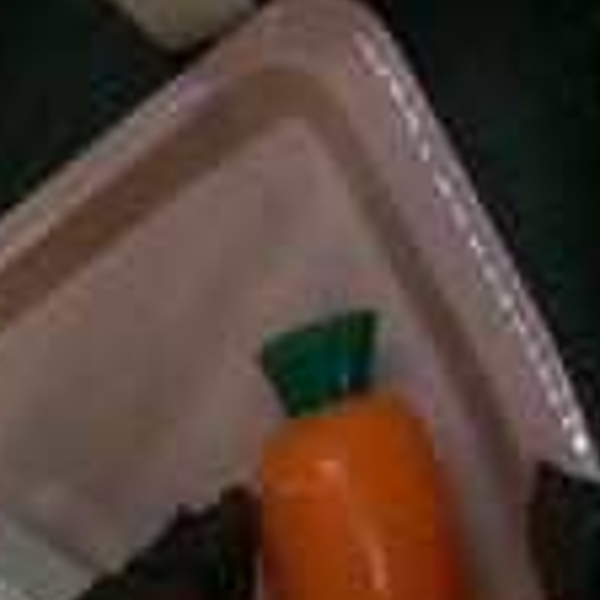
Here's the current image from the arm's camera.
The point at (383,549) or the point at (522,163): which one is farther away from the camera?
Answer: The point at (522,163)
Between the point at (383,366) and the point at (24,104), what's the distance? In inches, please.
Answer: ~3.5 inches
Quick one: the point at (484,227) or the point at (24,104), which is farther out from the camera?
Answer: The point at (24,104)
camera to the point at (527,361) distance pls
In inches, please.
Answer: ~6.0 inches
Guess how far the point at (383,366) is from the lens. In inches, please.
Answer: ~6.7 inches
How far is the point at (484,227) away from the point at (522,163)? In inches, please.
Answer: ~0.7 inches
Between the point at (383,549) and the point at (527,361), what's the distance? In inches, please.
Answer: ~1.6 inches
